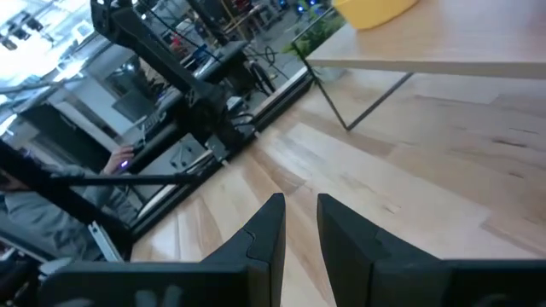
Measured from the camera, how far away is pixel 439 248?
258 mm

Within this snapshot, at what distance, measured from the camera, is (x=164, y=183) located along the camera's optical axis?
67.0 centimetres

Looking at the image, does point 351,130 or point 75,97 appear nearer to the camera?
point 351,130

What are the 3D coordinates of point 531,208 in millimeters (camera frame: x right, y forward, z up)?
(223, 238, -46)

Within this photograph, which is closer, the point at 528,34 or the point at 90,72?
the point at 528,34

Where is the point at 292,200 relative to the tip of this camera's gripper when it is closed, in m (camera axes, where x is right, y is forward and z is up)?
(0.018, 0.331, -0.053)

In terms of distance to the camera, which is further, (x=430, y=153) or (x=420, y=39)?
(x=430, y=153)

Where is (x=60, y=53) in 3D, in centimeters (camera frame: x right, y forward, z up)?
(-270.1, 348.7, 130.1)

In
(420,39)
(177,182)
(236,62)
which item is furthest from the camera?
(236,62)

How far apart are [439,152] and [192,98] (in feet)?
1.638

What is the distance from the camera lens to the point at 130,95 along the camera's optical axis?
3497mm

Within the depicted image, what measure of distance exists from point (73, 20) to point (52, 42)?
37.5 centimetres

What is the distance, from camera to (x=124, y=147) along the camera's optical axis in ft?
3.788

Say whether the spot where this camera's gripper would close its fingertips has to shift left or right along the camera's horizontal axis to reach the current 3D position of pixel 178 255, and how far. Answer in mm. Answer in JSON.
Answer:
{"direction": "left", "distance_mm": 190}

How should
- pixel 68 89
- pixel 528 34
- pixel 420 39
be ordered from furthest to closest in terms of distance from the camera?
pixel 68 89
pixel 420 39
pixel 528 34

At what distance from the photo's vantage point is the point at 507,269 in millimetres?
36

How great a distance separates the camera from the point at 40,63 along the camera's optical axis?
11.322ft

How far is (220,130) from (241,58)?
1.091 meters

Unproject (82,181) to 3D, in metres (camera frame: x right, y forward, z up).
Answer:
(-0.419, 0.603, -0.056)

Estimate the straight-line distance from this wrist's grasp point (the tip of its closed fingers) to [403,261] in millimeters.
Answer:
54

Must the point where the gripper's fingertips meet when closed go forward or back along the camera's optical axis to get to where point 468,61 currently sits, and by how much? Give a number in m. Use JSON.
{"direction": "forward", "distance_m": 0.082}

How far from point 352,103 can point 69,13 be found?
13.998 ft

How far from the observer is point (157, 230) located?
25.89 inches

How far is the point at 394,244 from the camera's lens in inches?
2.59

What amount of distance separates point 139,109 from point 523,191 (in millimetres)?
3882

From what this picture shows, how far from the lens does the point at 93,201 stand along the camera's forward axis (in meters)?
0.634

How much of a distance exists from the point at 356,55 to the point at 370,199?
0.174 m
